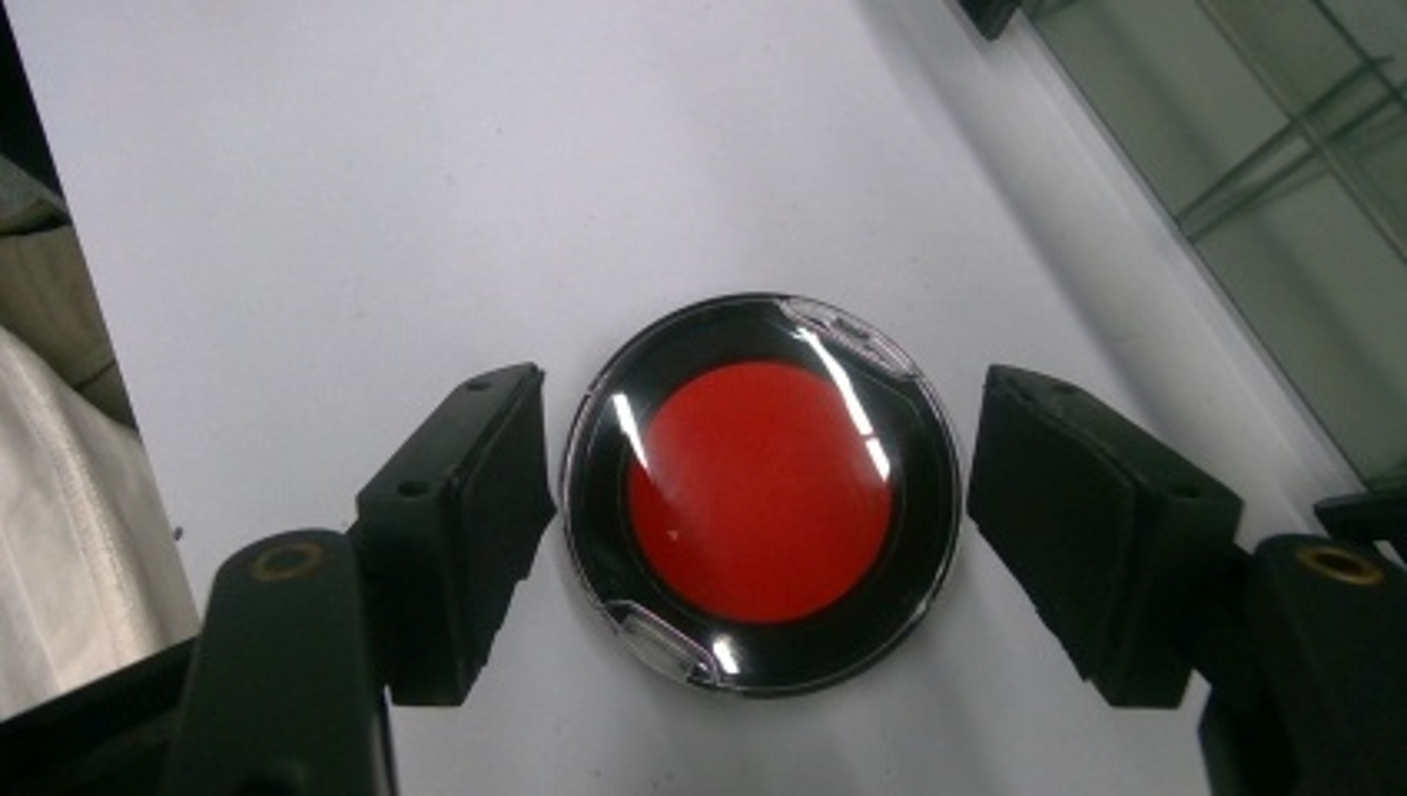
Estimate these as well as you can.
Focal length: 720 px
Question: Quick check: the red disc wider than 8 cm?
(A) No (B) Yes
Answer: A

